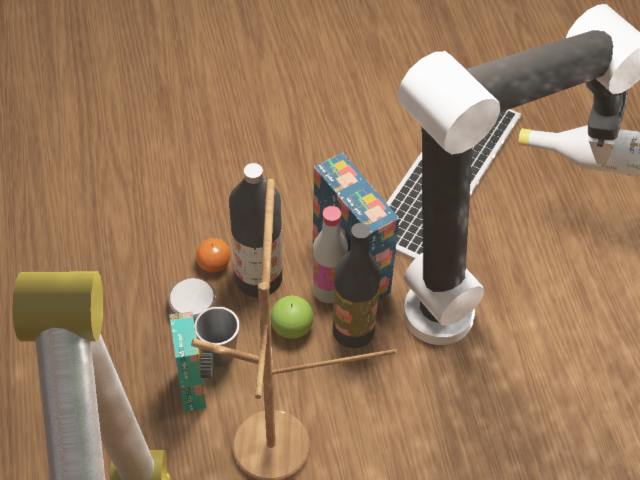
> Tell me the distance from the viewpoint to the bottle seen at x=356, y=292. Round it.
Looks like 1.9 m.
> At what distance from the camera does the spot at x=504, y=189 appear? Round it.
Approximately 2.2 m.
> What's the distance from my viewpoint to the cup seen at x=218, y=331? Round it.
2.0 m.
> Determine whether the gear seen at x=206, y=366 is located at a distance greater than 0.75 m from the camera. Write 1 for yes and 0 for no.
1
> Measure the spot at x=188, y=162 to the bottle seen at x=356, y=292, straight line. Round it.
That's roughly 0.6 m.
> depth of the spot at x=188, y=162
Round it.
Close to 2.3 m.
